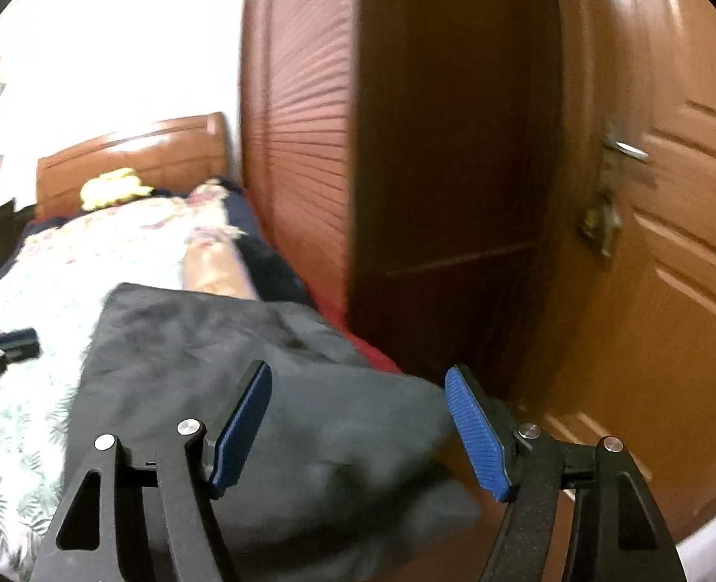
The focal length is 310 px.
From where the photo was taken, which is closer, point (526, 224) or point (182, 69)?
point (526, 224)

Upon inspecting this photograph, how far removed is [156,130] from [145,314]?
1962 millimetres

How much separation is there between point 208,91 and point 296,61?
5.195 feet

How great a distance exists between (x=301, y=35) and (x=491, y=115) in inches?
16.60

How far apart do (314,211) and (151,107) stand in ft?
6.076

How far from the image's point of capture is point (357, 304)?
0.520 m

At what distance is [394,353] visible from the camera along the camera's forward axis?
61.8 cm

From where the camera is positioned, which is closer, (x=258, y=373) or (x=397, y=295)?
(x=258, y=373)

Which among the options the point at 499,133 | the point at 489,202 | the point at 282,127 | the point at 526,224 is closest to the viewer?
the point at 499,133

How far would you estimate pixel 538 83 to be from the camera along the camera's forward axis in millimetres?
467

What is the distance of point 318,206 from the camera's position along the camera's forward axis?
1.876 feet

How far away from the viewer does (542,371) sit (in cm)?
75.6

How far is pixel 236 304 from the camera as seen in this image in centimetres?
29.8

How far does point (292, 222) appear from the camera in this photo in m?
0.776

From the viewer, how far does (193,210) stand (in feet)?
4.342

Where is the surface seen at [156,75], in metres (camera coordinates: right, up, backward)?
(-1.332, 1.408, -1.353)

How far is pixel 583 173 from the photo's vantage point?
543 millimetres

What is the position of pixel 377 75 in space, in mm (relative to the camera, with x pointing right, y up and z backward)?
(27, 294, -352)

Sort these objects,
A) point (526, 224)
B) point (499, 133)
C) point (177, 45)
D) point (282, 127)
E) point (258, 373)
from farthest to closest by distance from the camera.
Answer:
point (177, 45) > point (282, 127) > point (526, 224) > point (499, 133) > point (258, 373)

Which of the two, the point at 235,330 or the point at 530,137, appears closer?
the point at 235,330

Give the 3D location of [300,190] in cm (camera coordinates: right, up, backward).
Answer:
(-13.2, 22.8, -67.8)

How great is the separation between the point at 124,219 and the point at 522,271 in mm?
1733

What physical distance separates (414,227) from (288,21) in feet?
2.053
